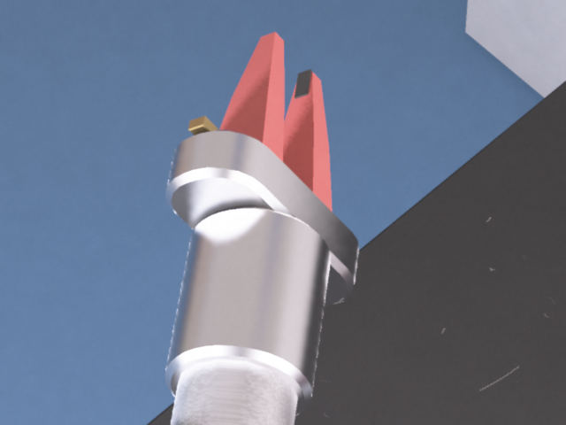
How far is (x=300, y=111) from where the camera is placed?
1.000 meters

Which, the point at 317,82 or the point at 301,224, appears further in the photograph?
the point at 317,82

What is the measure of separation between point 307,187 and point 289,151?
0.168 ft

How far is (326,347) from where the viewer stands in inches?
48.49

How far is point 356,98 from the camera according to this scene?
229.3 centimetres

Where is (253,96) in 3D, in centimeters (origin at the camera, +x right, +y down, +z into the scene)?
(-1.4, -5.4, 96.3)

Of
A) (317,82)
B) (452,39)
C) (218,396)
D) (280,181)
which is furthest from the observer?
(452,39)

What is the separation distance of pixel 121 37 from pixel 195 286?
1.471 meters

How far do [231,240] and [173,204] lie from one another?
0.116 ft

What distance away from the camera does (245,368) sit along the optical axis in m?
0.872

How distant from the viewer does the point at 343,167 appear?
2.248m

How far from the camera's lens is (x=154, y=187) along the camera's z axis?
2243 millimetres

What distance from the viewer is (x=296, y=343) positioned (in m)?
0.885

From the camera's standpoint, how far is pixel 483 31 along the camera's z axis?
229.5 centimetres

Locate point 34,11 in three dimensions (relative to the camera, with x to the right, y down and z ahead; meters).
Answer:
(-0.285, -0.229, 2.369)

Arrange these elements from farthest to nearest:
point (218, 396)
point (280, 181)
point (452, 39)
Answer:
1. point (452, 39)
2. point (280, 181)
3. point (218, 396)

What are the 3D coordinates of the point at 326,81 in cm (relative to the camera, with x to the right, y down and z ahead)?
(4.9, -14.6, 230.7)

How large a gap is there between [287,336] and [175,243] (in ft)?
4.361

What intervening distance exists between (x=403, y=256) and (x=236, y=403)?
0.414 meters

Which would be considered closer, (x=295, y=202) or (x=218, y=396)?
(x=218, y=396)

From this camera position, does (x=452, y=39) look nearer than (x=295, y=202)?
No

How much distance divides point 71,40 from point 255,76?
1398mm

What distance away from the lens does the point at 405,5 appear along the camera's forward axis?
2.356m
